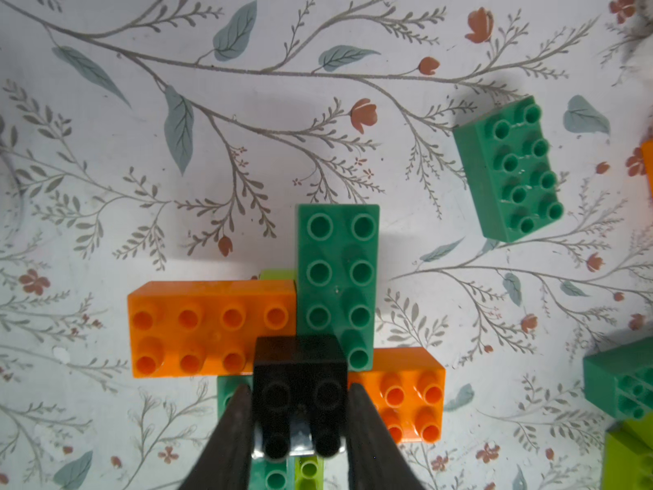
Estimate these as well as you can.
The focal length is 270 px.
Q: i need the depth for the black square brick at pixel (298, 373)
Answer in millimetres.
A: 85 mm
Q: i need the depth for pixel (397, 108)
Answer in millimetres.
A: 149 mm
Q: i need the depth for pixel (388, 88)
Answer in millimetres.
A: 147 mm
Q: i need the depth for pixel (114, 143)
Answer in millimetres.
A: 132 mm
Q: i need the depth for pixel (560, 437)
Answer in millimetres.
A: 203 mm
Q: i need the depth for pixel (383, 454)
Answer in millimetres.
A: 65 mm
